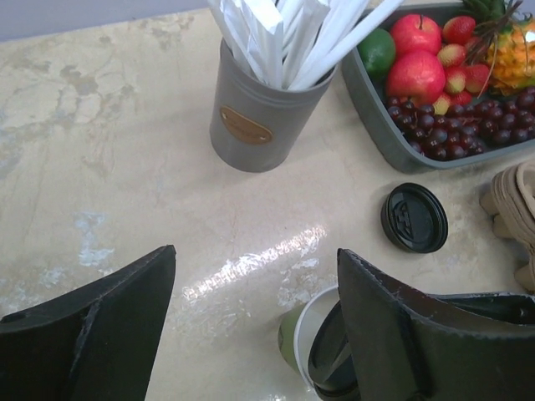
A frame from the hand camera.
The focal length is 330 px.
range to the black lid at <413, 215> from gripper tips (centimetres): 32.9
